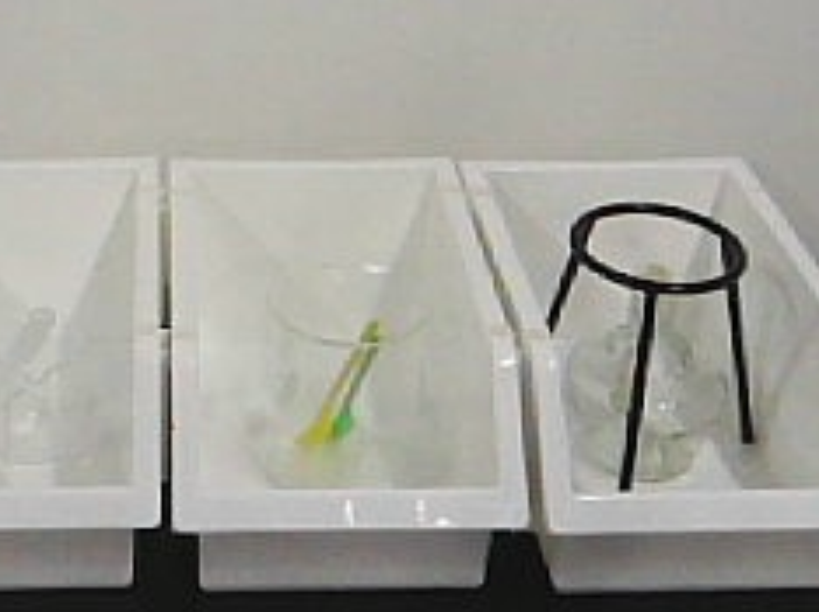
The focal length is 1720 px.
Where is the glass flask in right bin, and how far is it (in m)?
(691, 442), 0.871 m
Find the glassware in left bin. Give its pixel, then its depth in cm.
(1, 421), 88.0 cm
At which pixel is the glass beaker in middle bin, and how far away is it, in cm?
(337, 347), 94.3 cm
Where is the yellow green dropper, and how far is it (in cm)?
(334, 424), 86.0 cm
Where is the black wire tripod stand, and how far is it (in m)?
(582, 264), 0.929 m
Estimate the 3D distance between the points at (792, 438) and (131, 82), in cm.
39.6
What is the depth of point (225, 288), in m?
0.946
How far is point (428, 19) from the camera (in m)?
0.960
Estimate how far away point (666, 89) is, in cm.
97.8
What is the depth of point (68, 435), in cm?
88.9
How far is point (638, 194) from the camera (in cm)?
92.0
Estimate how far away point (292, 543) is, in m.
0.758
